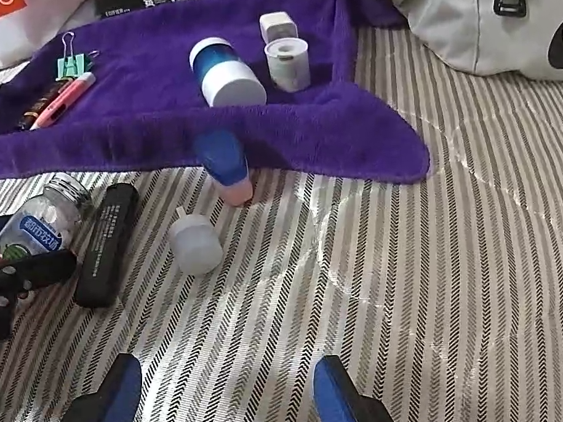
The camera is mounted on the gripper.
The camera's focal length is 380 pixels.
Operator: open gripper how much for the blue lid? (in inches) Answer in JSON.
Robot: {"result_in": 0.8}
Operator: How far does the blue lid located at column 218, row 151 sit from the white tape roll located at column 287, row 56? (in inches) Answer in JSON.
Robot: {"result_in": 3.8}
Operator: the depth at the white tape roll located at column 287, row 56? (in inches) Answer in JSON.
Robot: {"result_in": 8.6}
